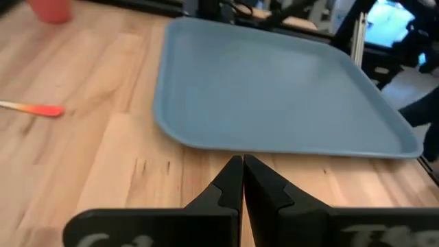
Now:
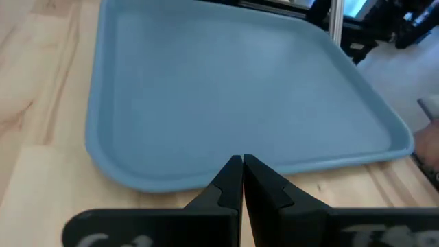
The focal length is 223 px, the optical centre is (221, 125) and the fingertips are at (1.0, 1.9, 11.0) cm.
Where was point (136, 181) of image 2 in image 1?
[184, 139]
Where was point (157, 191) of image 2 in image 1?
[196, 146]
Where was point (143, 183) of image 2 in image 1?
[188, 138]
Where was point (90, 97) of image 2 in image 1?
[156, 87]
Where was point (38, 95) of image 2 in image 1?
[122, 82]
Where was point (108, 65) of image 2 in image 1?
[169, 67]
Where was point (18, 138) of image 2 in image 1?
[109, 109]
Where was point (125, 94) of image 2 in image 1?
[180, 88]
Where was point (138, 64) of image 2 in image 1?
[190, 69]
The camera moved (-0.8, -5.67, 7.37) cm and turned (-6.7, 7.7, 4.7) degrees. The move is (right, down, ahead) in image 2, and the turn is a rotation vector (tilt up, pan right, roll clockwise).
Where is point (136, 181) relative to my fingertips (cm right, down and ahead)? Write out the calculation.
Same point in image 1: (184, 139)
Lens distortion: small
With the camera's turn undone = (184, 139) rotated by (6.7, -7.7, -4.7) degrees = (153, 117)
Shift in y = 117 - 181 = -64 px
Pixels from centre = 117 - 125 = -8 px
Depth = (focal length × move down - pixels from centre × move ahead) / shift = (223 × (-5.67) - (-8) × 7.37) / (-64) = (-1264.41 - (-58.96)) / (-64) = -1205.45 / (-64) = 18.8 cm
Right of the camera = (x - centre x) × depth / focal length = (136 - 221) × 18.8 / 223 = -7.2 cm
Down from the camera = (y - centre y) × depth / focal length = (181 - 125) × 18.8 / 223 = 4.7 cm
Offset = (right, down, depth) - fingertips = (-7.2, 4.7, 18.8) - (1.0, 1.9, 11.0) = (-8.2, 2.8, 7.8) cm
Would the fingertips close on that exact spot? no
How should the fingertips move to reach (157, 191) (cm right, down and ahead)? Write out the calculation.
Same point in image 1: (196, 146)
Lens distortion: small
With the camera's turn undone = (196, 146) rotated by (6.7, -7.7, -4.7) degrees = (166, 123)
Shift in y = 123 - 191 = -68 px
Pixels from centre = 123 - 125 = -2 px
Depth = (focal length × move down - pixels from centre × move ahead) / shift = (223 × (-5.67) - (-2) × 7.37) / (-68) = (-1264.41 - (-14.74)) / (-68) = -1249.67 / (-68) = 18.4 cm
Right of the camera = (x - centre x) × depth / focal length = (157 - 221) × 18.4 / 223 = -5.3 cm
Down from the camera = (y - centre y) × depth / focal length = (191 - 125) × 18.4 / 223 = 5.4 cm
Offset = (right, down, depth) - fingertips = (-5.3, 5.4, 18.4) - (1.0, 1.9, 11.0) = (-6.3, 3.5, 7.4) cm
Would the fingertips close on that exact spot? no
